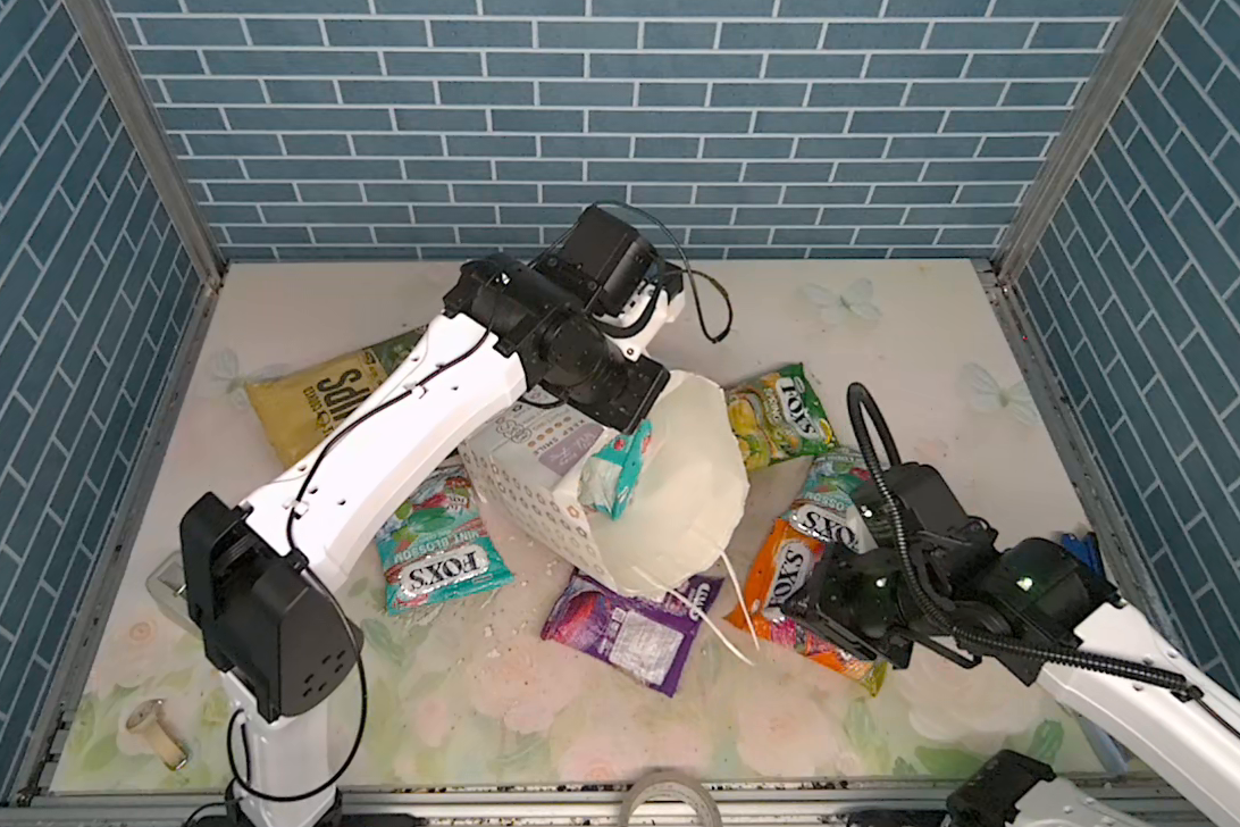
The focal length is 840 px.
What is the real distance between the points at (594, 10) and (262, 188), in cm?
53.7
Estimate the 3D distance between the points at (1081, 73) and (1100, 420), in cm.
43.7
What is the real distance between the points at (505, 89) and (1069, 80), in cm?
70.5
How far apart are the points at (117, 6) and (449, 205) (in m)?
0.458
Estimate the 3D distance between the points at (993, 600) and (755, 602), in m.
0.389
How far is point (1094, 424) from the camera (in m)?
1.079
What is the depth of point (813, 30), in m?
0.988
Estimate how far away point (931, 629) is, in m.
0.622
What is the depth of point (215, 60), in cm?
102.0
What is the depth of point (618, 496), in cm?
93.1
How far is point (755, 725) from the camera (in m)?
0.829
